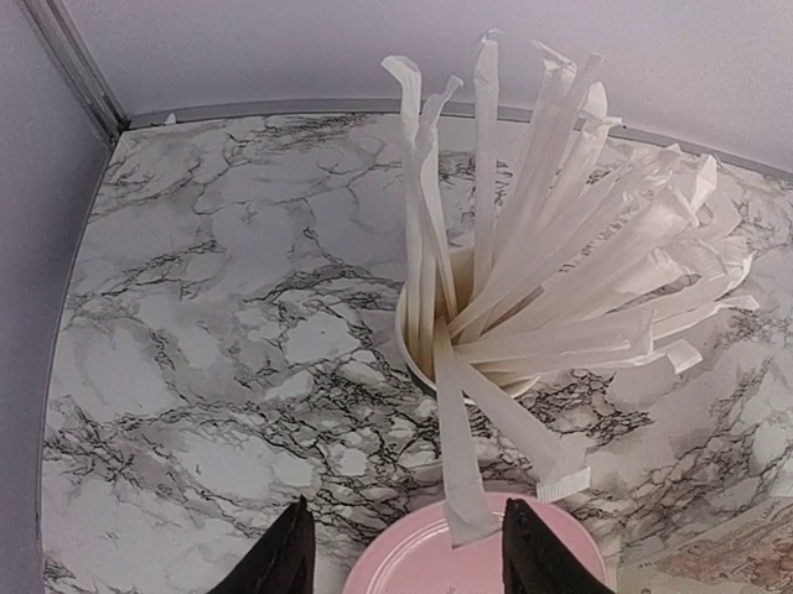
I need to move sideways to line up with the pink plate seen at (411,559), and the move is 4 millimetres right.
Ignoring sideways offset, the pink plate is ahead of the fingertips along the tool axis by 99 millimetres.
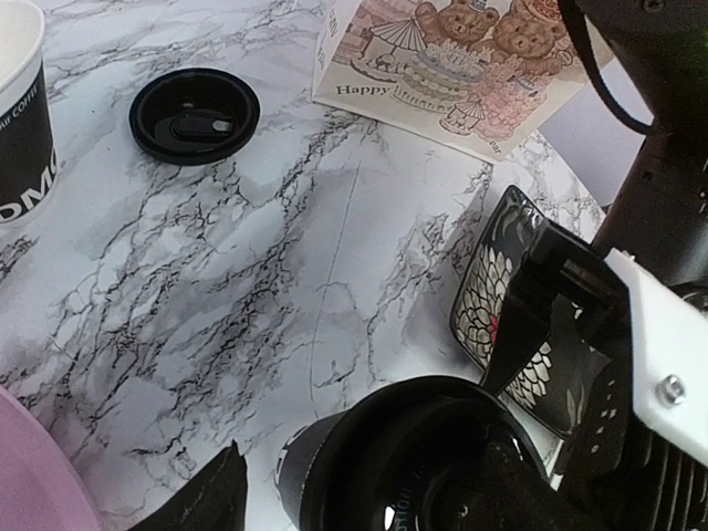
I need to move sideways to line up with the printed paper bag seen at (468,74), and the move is 89 millimetres right.
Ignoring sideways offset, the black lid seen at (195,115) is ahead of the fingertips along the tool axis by 196 millimetres.
